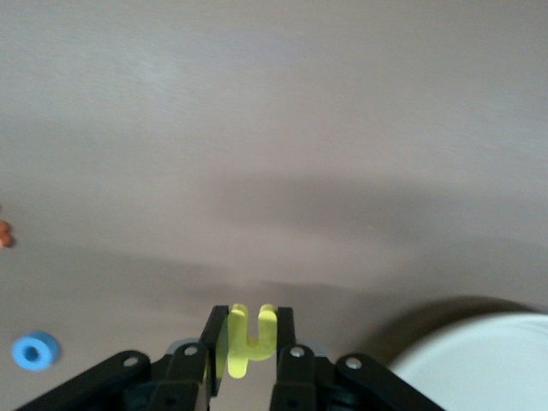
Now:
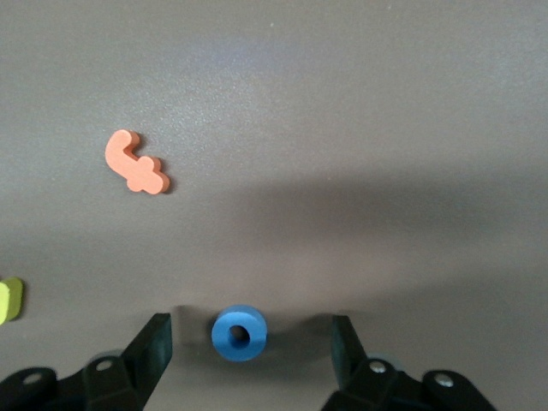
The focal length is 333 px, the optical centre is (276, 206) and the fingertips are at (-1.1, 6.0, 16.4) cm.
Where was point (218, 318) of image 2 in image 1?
[18, 339]
